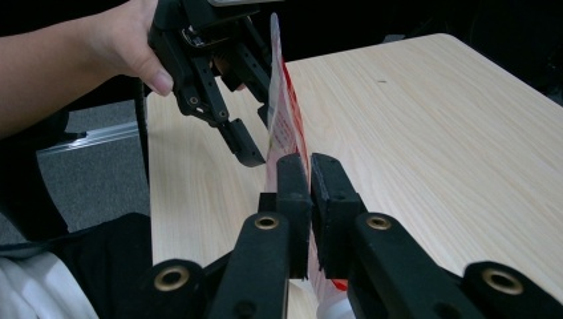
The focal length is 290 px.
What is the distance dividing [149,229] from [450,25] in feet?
5.015

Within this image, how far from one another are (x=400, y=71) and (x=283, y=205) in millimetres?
497

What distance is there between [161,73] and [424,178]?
12.19 inches

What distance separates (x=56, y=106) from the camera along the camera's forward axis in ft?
0.995

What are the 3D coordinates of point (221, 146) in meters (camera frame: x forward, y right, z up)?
(0.392, -0.082, 0.017)

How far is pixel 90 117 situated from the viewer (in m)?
1.340

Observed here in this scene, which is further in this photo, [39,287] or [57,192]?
[57,192]

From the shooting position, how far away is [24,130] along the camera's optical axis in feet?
1.082

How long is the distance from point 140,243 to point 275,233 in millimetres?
384

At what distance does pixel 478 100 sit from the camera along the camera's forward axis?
44.3cm

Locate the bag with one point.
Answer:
(286, 122)

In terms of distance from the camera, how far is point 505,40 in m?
1.256

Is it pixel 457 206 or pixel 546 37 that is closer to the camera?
pixel 457 206

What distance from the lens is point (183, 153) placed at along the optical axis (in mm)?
386

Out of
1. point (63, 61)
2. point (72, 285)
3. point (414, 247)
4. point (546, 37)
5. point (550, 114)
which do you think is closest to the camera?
point (414, 247)

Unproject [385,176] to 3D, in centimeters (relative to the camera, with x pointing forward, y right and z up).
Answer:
(35.5, 12.9, -2.1)

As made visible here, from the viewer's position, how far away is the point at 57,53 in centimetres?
25.9

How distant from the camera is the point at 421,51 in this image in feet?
1.770
